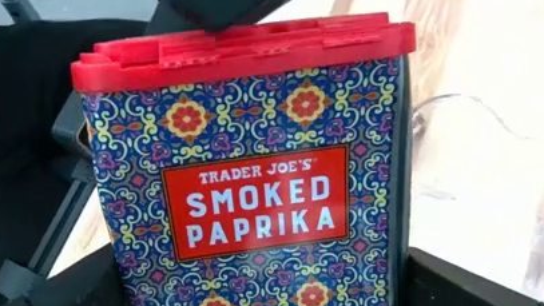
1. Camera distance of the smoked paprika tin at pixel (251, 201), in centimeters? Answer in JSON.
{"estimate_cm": 8.5}
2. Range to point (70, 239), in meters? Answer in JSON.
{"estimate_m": 0.337}
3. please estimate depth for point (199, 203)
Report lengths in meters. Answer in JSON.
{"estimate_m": 0.084}
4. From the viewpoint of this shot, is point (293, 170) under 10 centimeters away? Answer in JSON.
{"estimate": true}
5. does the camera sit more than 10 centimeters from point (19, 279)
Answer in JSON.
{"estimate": true}
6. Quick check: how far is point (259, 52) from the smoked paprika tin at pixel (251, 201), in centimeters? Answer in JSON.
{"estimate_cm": 2.8}
